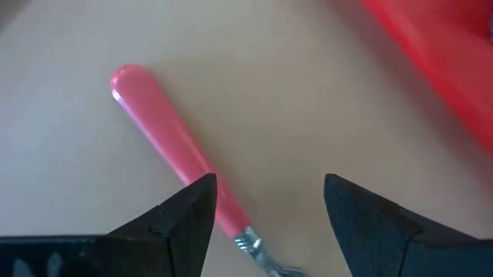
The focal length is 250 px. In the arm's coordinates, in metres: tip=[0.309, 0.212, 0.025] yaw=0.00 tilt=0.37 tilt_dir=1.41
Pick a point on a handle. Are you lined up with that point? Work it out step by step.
Handle: pixel (223, 208)
Going straight down, the gripper lands at: (264, 176)
Offset right in the image ≈ -0.022 m
Offset up in the image ≈ -0.015 m
Image right, in the arm's axes = (cos(yaw), sin(yaw)) = (cos(0.00), sin(0.00)) = (1.000, 0.000)
Image up, in the arm's axes = (-sin(yaw), cos(yaw)) = (0.000, 1.000)
Move = offset right * image right + offset up * image up = -0.022 * (1.000, 0.000) + (-0.015) * (0.000, 1.000) = (-0.022, -0.015) m
Target = tip + move = (0.309, 0.212) + (-0.022, -0.015) = (0.287, 0.197) m
Length of the move = sqrt((-0.022)^2 + (-0.015)^2) = 0.027 m
Lined up (within 0.02 m)? 0.027 >= 0.02, so no
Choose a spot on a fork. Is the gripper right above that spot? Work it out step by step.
Fork: pixel (165, 146)
Going straight down, the gripper lands at: (264, 176)
Offset right in the image ≈ -0.051 m
Offset up in the image ≈ 0.016 m
Image right, in the arm's axes = (cos(yaw), sin(yaw)) = (cos(0.00), sin(0.00)) = (1.000, 0.000)
Image up, in the arm's axes = (-sin(yaw), cos(yaw)) = (0.000, 1.000)
Move = offset right * image right + offset up * image up = -0.051 * (1.000, 0.000) + 0.016 * (0.000, 1.000) = (-0.051, 0.016) m
Target = tip + move = (0.309, 0.212) + (-0.051, 0.016) = (0.258, 0.228) m
Length of the move = sqrt((-0.051)^2 + 0.016^2) = 0.053 m
Lined up (within 0.02 m)? 0.053 >= 0.02, so no
